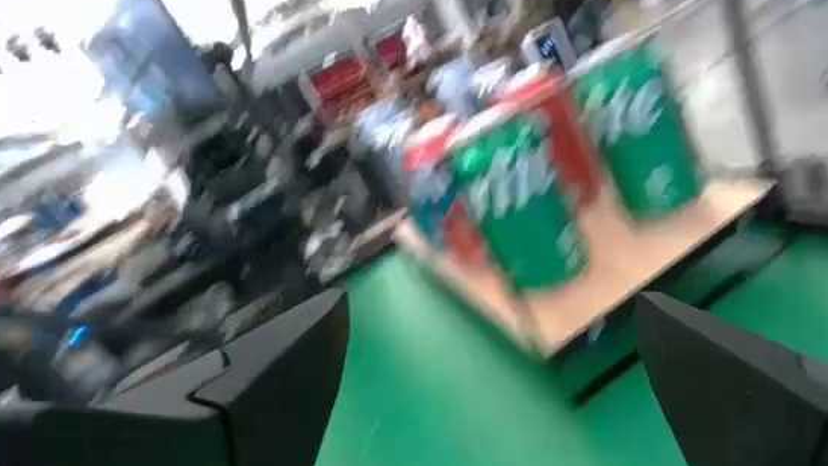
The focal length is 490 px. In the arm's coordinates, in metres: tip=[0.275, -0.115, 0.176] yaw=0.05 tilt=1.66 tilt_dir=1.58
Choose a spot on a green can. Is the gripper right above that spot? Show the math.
Green can: at (627, 99)
Where the gripper would land: below the image
Offset right in the image: about 0.117 m
Offset up in the image: about 0.237 m
Image right, in the arm's axes = (cos(yaw), sin(yaw)) = (cos(0.05), sin(0.05)) = (0.999, 0.050)
Image up, in the arm's axes = (-sin(yaw), cos(yaw)) = (-0.050, 0.999)
Move = offset right * image right + offset up * image up = 0.117 * (0.999, 0.050) + 0.237 * (-0.050, 0.999) = (0.105, 0.243) m
New position = tip + move = (0.275, -0.115) + (0.105, 0.243) = (0.380, 0.128) m
Distance to move = sqrt(0.105^2 + 0.243^2) = 0.265 m
Lined up (within 0.02 m)? 0.265 >= 0.02, so no
